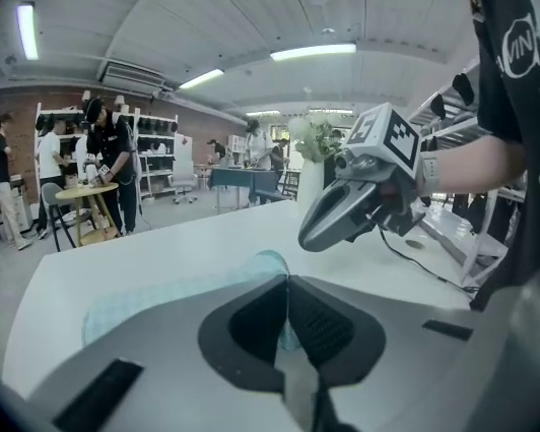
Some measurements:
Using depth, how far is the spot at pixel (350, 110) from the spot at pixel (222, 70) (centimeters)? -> 342.1 centimeters
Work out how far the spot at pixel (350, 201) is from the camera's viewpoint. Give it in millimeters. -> 148 millimeters
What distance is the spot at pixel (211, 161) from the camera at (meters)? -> 4.374 meters
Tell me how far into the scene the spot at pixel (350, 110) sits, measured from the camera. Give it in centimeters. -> 334.5 centimeters
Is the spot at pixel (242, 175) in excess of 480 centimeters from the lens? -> no
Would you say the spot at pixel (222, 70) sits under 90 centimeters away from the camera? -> no
